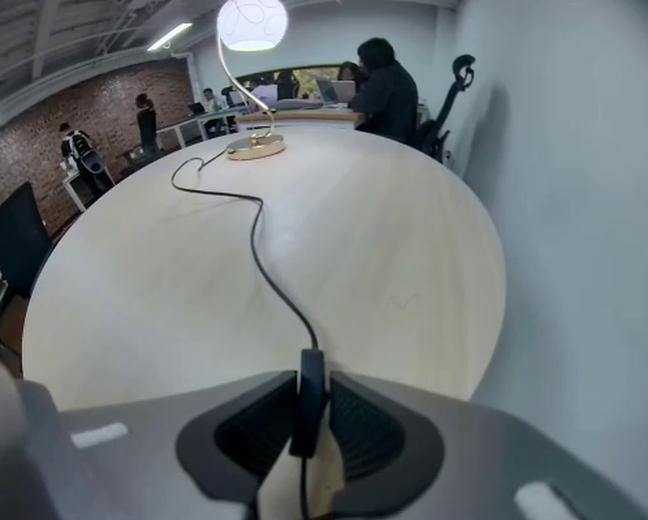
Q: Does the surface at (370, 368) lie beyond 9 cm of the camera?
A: yes
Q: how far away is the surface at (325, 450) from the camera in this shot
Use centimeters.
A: 9.4 cm
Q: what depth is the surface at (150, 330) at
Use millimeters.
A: 130 mm
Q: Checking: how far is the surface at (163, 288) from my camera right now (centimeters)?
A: 16.2 cm
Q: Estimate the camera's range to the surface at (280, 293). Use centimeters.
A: 16.1 cm
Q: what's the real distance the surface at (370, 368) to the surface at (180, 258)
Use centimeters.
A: 22.2 cm
